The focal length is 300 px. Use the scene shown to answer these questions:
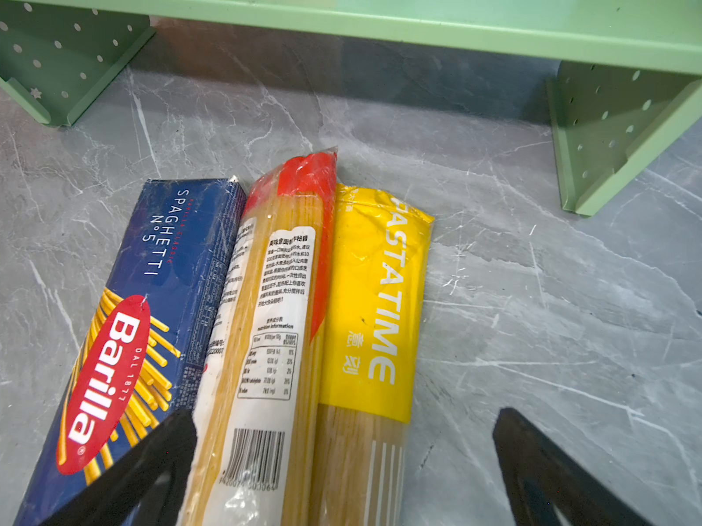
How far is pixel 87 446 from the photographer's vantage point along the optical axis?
14.4cm

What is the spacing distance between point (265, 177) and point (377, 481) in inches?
7.79

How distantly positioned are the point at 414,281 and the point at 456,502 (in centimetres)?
11.7

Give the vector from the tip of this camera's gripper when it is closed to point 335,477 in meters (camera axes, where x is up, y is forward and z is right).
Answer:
(-0.046, 0.044, -0.005)

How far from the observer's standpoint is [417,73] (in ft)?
1.081

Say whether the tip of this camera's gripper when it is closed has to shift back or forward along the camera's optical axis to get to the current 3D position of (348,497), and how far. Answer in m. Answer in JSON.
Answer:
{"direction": "forward", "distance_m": 0.040}

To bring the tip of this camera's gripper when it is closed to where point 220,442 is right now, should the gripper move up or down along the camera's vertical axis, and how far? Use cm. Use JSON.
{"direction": "down", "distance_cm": 3.2}

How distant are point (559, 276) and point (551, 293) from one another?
0.052 ft

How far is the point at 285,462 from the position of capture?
0.130m

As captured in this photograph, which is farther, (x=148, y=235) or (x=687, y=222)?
(x=687, y=222)

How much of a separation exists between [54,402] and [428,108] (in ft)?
1.240

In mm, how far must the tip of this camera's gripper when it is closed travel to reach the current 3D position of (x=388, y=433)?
68

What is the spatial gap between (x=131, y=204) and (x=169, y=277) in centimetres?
11.9

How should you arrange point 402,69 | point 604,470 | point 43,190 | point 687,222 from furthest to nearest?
1. point 402,69
2. point 43,190
3. point 687,222
4. point 604,470

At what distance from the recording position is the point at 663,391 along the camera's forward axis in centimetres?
19.0

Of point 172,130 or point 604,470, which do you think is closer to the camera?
point 604,470

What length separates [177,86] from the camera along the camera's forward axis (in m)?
0.326

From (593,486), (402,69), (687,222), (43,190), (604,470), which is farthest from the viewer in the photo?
(402,69)

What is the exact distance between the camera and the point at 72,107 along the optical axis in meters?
0.300

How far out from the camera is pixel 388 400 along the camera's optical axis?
0.157 m

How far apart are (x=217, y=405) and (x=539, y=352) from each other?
0.658ft

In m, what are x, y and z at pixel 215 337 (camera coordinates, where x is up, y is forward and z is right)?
(-0.041, 0.177, -0.081)

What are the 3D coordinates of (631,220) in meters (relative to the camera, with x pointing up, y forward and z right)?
(0.033, 0.243, 0.228)

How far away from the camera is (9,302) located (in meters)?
0.220

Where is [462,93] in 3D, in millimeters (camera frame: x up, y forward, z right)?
(171, 314, 119)

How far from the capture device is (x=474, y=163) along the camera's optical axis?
0.892ft

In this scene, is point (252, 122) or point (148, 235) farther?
point (252, 122)
